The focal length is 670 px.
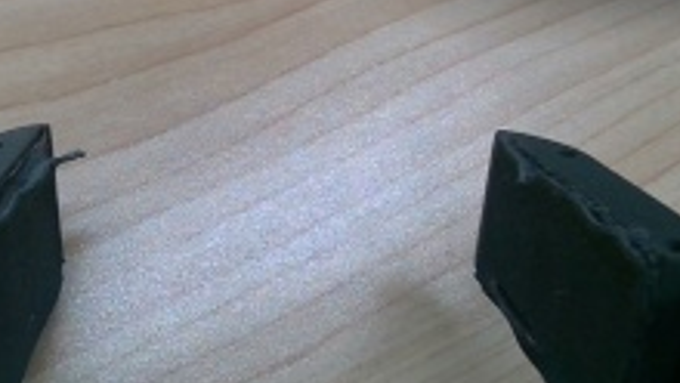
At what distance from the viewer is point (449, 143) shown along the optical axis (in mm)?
132

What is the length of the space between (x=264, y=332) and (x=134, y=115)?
4.5 centimetres

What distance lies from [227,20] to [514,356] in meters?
0.081

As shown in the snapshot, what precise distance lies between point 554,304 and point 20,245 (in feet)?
0.193

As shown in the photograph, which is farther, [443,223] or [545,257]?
[443,223]

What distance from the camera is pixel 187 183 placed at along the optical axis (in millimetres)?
112

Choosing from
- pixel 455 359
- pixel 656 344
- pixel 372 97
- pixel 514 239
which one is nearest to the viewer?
pixel 656 344

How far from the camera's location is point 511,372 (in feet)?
0.374

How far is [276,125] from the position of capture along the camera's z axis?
123 millimetres

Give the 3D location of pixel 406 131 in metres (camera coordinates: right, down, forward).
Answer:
(0.012, -0.011, 0.131)

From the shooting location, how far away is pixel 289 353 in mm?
104

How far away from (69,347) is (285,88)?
0.202ft

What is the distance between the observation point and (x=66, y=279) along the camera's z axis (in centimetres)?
10.0

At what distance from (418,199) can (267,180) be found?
1.09 inches

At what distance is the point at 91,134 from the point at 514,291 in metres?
0.072

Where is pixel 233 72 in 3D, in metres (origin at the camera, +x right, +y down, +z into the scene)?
(-0.020, -0.023, 0.126)

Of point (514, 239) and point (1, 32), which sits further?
point (1, 32)

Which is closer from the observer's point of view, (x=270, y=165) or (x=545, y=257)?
(x=545, y=257)

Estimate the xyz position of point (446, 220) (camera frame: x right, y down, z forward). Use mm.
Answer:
(18, 5, 124)

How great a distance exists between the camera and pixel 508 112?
0.140 m

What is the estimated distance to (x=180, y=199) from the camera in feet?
0.364

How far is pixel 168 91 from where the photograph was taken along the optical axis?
4.72 inches

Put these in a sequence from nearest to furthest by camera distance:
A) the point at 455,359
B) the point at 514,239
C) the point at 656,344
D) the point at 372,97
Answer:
the point at 656,344 < the point at 514,239 < the point at 455,359 < the point at 372,97
